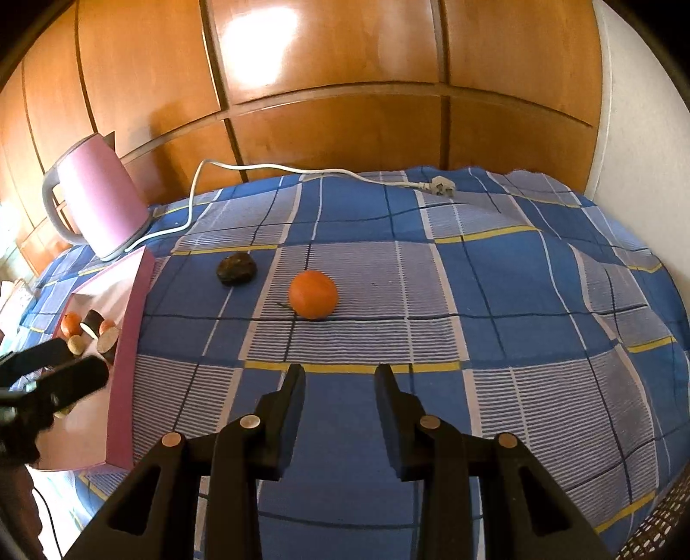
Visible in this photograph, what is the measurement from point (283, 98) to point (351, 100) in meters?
0.118

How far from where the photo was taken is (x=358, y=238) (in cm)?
29.3

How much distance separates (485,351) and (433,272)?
0.097 m

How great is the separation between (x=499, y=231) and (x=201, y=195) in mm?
523

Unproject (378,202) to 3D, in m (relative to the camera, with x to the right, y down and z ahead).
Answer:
(0.051, -0.125, 0.320)

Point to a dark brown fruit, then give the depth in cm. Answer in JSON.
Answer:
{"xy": [236, 269], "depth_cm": 25.4}

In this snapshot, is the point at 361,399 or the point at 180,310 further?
the point at 180,310

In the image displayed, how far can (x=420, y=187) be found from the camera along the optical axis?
1.146 feet

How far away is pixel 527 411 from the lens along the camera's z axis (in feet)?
0.460

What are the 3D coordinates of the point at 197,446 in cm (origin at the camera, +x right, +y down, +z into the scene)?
(-4.5, 4.7, 6.7)

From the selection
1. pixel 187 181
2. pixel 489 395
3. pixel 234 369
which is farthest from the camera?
pixel 187 181

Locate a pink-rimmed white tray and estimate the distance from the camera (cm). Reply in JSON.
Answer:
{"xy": [129, 344], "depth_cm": 19.5}

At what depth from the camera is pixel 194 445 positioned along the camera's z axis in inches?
2.63

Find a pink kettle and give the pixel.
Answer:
(97, 198)

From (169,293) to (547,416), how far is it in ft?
1.264

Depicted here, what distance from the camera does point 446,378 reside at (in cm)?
17.1

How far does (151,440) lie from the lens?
14.7cm

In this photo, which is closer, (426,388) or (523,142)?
(426,388)

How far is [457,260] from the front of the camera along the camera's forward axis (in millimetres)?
253

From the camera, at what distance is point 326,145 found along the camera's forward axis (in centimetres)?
41.8
